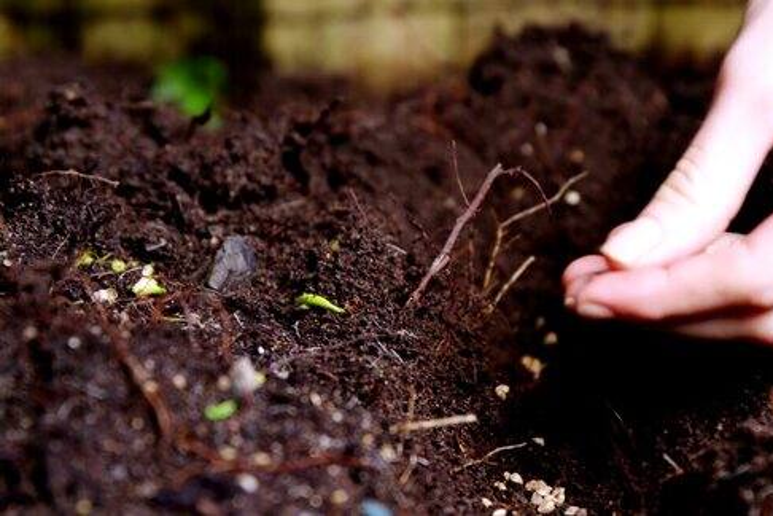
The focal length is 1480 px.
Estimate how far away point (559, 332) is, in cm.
53.0
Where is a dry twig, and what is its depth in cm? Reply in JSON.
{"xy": [462, 225], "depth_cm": 49.5}
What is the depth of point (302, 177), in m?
0.562
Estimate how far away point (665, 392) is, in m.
0.477
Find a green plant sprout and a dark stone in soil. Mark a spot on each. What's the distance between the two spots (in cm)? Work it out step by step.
Green plant sprout: pixel (191, 85), depth ≈ 67.0 cm
Dark stone in soil: pixel (233, 265), depth ≈ 50.0 cm
Offset in the image plane ≈ 9.2 cm
Depth offset = 67.0 - 50.0 = 17.0 cm
Straight-line distance = sqrt(offset in the image plane^2 + depth offset^2) = sqrt(9.2^2 + 17.0^2) = 19.3 cm
